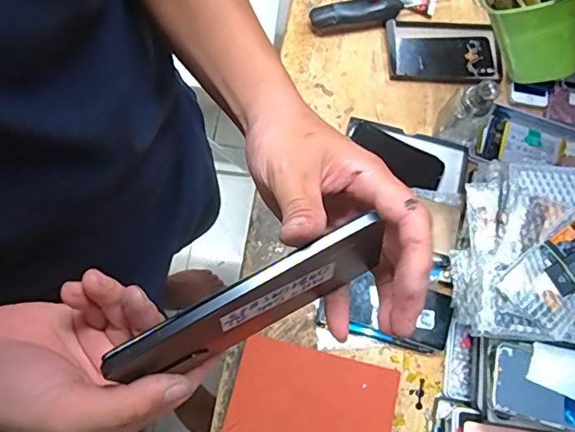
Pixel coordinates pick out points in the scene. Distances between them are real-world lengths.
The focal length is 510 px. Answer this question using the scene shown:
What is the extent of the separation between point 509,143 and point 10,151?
68.2cm

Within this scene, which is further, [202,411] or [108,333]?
[202,411]

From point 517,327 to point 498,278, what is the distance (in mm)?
57

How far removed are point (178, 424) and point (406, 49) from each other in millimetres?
1032

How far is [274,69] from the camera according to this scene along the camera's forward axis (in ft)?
1.11

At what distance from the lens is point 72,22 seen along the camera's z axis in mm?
275

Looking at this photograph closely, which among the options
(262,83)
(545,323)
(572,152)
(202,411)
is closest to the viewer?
(262,83)

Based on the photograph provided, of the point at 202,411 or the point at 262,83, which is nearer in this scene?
the point at 262,83

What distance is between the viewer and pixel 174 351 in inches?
11.33

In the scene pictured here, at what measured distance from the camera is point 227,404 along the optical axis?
0.64m

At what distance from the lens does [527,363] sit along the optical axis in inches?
23.27

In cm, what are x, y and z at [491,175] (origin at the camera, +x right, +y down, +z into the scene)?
(24.7, -4.9, 63.1)

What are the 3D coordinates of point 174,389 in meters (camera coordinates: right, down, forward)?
(-0.061, 0.092, 0.270)

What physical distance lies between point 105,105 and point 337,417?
48.6 centimetres

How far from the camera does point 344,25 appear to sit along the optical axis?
78.7 centimetres

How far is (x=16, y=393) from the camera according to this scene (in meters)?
0.25

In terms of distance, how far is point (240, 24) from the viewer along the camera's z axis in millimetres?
355

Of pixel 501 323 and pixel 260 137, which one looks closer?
pixel 260 137

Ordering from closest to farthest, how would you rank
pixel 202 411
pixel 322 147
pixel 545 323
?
pixel 322 147 → pixel 545 323 → pixel 202 411

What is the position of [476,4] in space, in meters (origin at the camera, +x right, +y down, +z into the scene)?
(0.297, -0.333, 0.822)

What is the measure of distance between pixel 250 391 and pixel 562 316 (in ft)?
1.20

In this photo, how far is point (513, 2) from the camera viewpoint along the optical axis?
41.7cm

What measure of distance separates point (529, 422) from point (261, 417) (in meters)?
0.30
